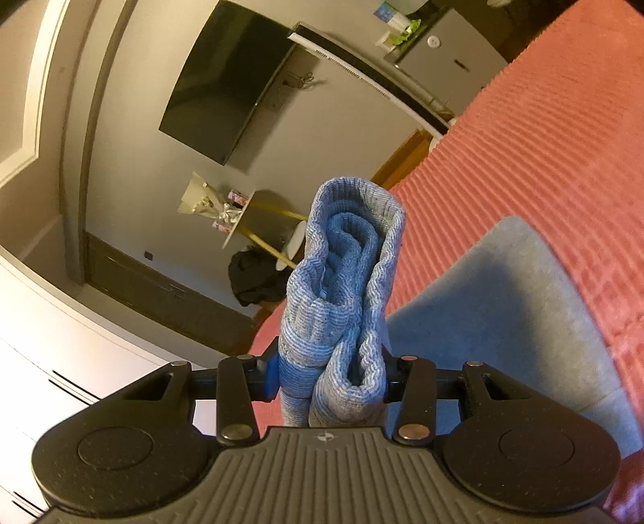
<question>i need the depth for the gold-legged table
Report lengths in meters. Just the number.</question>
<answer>1.93</answer>
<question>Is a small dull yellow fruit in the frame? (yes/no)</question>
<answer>no</answer>
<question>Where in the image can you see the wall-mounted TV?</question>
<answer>(226,93)</answer>
